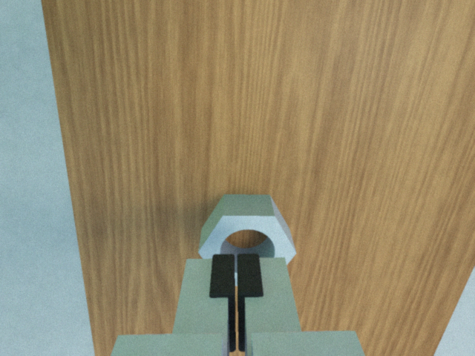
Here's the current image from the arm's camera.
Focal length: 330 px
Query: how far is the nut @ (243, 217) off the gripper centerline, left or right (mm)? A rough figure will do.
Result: right 4
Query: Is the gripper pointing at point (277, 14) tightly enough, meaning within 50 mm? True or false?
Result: False.
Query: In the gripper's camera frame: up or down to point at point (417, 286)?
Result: down
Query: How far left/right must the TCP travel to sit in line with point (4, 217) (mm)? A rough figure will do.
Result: left 114
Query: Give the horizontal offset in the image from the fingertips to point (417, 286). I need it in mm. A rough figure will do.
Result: right 102
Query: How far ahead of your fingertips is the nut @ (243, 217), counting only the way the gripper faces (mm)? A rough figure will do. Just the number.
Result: 32
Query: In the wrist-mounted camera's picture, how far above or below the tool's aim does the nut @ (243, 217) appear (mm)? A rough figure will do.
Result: up 6
